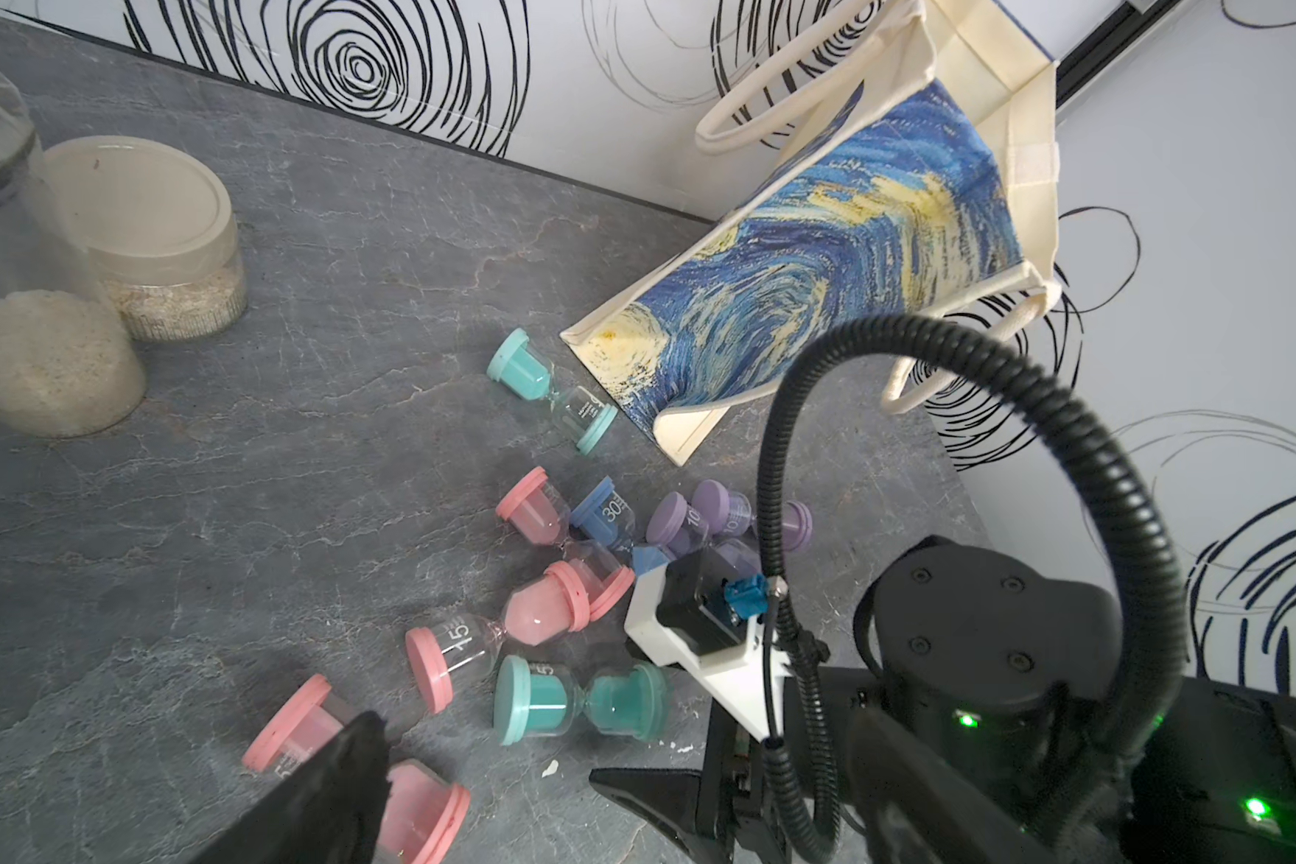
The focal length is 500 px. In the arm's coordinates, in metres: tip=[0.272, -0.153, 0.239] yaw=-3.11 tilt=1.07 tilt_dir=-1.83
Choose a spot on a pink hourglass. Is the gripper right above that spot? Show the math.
Pink hourglass: pixel (404, 810)
Where the gripper would land: (418, 746)
Error right in the picture: about -0.006 m
Error up in the picture: about -0.026 m
Picture right, in the arm's axes = (cos(yaw), sin(yaw)) = (cos(-3.11), sin(-3.11)) = (-1.000, -0.032)
Picture up, in the arm's axes = (-sin(yaw), cos(yaw)) = (0.032, -1.000)
Move = error right * picture right + error up * picture up = -0.006 * (-1.000, -0.032) + (-0.026) * (0.032, -1.000) = (0.005, 0.026) m
New position = tip + move = (0.272, -0.153) + (0.005, 0.026) = (0.277, -0.127) m
Distance to move = sqrt(0.005^2 + 0.026^2) = 0.026 m
Lined up (within 0.02 m)? 0.026 >= 0.02, so no
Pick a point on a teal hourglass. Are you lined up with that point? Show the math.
Teal hourglass: pixel (569, 700)
Where the gripper would land: (418, 746)
Error right in the picture: about 0.077 m
Error up in the picture: about 0.023 m
Picture right, in the arm's axes = (cos(yaw), sin(yaw)) = (cos(-3.11), sin(-3.11)) = (-1.000, -0.032)
Picture up, in the arm's axes = (-sin(yaw), cos(yaw)) = (0.032, -1.000)
Move = error right * picture right + error up * picture up = 0.077 * (-1.000, -0.032) + 0.023 * (0.032, -1.000) = (-0.076, -0.025) m
New position = tip + move = (0.272, -0.153) + (-0.076, -0.025) = (0.196, -0.178) m
Distance to move = sqrt((-0.076)^2 + (-0.025)^2) = 0.080 m
Lined up (within 0.02 m)? 0.080 >= 0.02, so no
